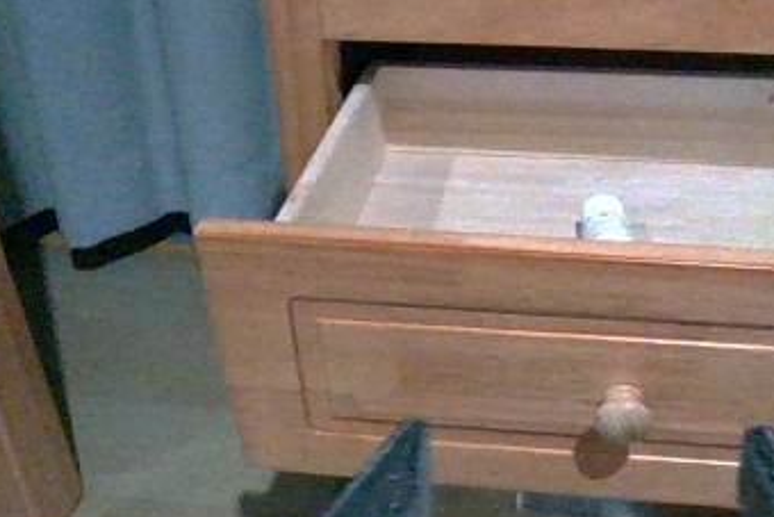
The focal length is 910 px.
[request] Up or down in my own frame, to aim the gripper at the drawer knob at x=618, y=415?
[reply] Down.
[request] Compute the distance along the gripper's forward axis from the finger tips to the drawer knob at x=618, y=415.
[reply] Roughly 21.2 centimeters.
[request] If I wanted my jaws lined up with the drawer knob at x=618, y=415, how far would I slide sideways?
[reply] 4.0 centimeters to the right.
